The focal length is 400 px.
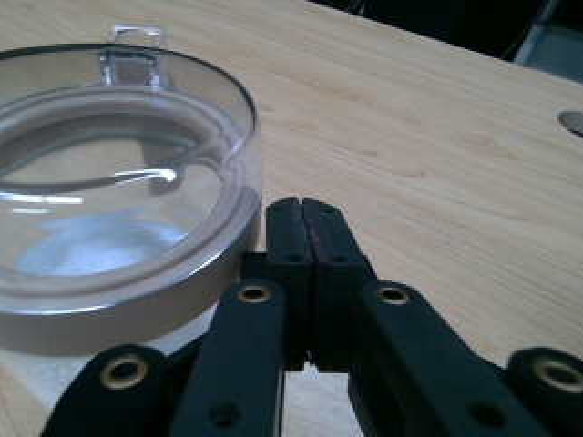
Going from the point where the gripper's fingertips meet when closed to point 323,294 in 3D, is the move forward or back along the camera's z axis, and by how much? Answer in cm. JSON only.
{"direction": "back", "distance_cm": 3.3}

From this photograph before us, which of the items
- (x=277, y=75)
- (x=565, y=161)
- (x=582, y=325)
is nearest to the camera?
(x=582, y=325)

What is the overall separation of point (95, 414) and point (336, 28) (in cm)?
44.1

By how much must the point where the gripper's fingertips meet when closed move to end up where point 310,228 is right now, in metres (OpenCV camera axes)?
(0.003, -0.004, -0.017)

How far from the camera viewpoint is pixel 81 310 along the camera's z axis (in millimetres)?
78

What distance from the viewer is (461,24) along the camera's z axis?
137.4 cm

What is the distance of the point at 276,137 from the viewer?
269 mm

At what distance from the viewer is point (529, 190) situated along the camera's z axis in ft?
0.854

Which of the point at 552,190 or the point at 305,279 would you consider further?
the point at 552,190

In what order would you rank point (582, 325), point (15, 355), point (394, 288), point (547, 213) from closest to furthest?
point (394, 288) → point (15, 355) → point (582, 325) → point (547, 213)

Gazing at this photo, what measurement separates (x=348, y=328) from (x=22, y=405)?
12.9 cm

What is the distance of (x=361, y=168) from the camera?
0.256 meters

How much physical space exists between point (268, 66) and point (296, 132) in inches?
3.93

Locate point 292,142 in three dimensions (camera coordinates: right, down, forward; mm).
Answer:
(0, -51, 267)

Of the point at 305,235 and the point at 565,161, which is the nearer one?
the point at 305,235

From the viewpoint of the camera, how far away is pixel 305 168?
249 millimetres

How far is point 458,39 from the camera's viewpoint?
141.2cm

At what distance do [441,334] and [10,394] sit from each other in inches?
6.01

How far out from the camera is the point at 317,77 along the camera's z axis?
1.106ft

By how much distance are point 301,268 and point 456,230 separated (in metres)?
0.172

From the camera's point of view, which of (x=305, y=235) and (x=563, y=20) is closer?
(x=305, y=235)

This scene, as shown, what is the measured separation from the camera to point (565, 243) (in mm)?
230

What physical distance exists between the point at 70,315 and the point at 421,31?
1627 mm

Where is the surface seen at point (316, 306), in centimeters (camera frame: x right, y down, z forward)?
(0.5, 1.8, 8.1)

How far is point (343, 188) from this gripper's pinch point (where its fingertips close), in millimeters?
133

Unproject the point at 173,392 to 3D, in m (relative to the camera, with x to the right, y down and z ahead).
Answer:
(-0.018, 0.026, 0.059)

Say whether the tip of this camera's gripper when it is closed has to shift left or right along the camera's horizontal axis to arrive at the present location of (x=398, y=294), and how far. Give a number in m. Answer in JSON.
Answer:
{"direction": "right", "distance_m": 0.018}
